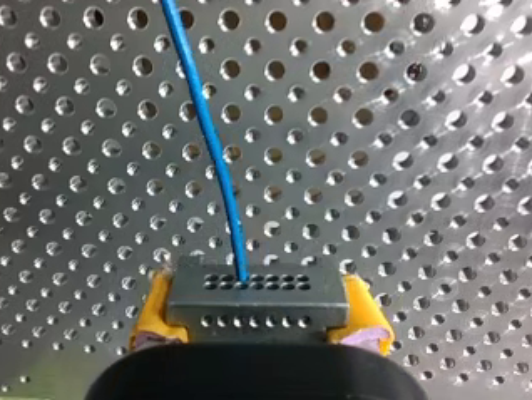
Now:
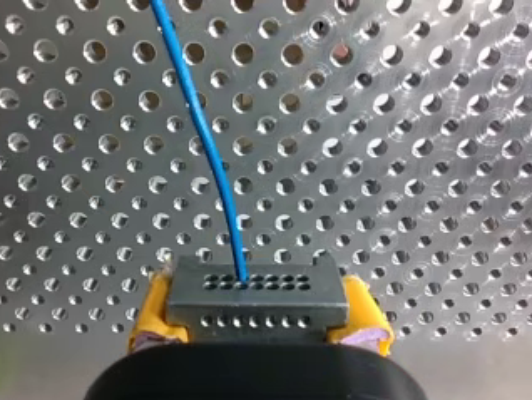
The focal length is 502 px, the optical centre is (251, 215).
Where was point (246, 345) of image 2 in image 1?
on the gripper
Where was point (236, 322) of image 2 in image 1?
moved
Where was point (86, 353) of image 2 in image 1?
hidden
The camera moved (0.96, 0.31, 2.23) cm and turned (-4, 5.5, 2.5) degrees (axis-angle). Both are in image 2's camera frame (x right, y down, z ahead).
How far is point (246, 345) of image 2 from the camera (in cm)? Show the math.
Same point in image 1: it moves with the camera, so can't triangulate
Estimated depth ~ 8.4 cm
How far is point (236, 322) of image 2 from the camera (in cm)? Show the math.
Same point in image 1: it moved, so can't triangulate
Estimated depth ~ 11.5 cm
